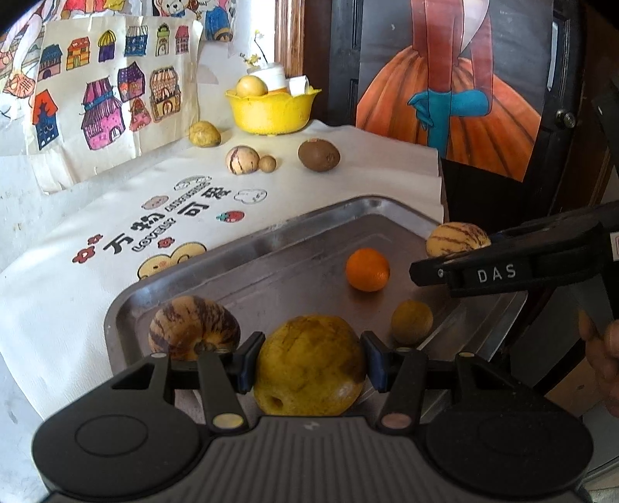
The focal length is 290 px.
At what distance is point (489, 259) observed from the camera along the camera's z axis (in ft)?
0.39

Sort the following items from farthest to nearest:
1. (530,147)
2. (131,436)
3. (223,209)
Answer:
(530,147) > (223,209) > (131,436)

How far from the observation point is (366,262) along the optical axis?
0.21 m

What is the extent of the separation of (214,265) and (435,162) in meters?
0.47

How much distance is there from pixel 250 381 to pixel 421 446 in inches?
2.90

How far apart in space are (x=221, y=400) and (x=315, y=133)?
63.2 cm

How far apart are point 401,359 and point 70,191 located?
46.6cm

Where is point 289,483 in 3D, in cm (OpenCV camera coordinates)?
(-0.4, 3.9, 4.2)

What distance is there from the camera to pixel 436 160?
1.693ft

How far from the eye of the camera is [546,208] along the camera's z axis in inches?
29.78

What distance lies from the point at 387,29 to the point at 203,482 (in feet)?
3.20

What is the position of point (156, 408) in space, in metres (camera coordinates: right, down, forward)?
(-0.039, 0.035, 0.058)

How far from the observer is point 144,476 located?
0.04 m

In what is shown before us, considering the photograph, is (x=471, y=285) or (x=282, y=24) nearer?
(x=471, y=285)

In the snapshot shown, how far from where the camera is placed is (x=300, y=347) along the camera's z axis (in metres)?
0.11

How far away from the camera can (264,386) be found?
10.9cm

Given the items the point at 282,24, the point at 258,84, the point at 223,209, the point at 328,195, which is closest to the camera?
the point at 223,209

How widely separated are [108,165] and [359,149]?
45.0cm

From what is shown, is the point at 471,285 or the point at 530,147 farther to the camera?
the point at 530,147

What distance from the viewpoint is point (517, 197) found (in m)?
0.78

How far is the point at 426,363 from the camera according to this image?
0.09 meters

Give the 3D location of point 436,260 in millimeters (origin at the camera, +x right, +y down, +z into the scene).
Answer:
(82, -6, 178)

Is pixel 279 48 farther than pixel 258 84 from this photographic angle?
Yes
